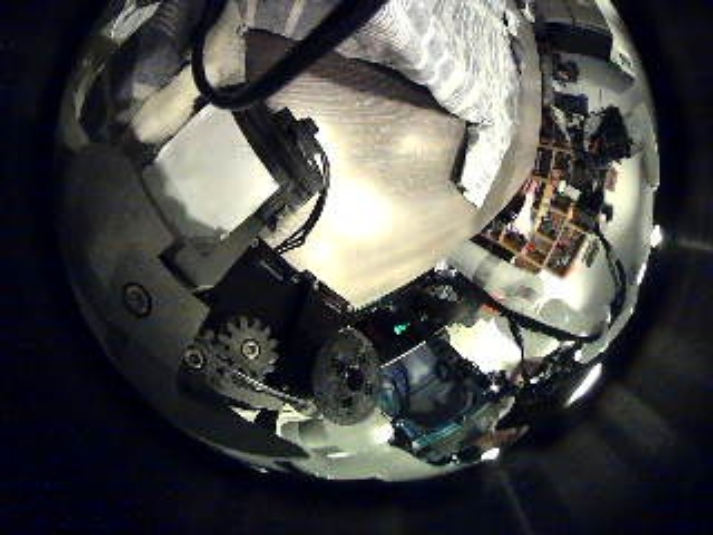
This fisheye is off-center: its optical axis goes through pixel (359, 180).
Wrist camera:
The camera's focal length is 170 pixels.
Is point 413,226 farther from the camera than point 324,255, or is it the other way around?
point 413,226
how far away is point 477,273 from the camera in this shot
345 mm
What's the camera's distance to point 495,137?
233 mm
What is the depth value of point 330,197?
155 mm
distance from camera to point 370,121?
150 mm
